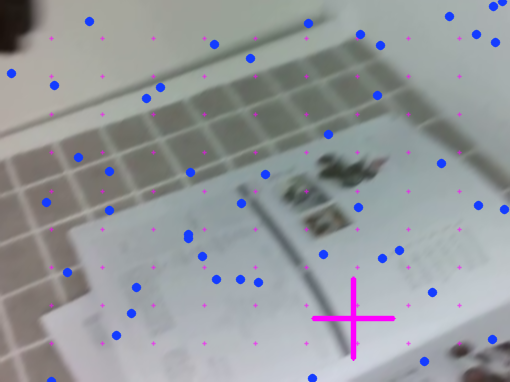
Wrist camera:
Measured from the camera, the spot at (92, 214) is 57.0 cm away.
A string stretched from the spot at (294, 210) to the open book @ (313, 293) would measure 7.4 cm.
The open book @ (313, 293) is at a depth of 47.7 cm.
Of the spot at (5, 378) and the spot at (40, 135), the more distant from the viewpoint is the spot at (40, 135).
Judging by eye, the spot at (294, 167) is 56.9 cm from the camera.
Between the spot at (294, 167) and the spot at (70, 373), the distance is 21.5 cm.
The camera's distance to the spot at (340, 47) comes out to 69.2 cm.
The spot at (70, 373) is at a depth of 47.9 cm.
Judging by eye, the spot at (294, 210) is 52.9 cm from the camera.
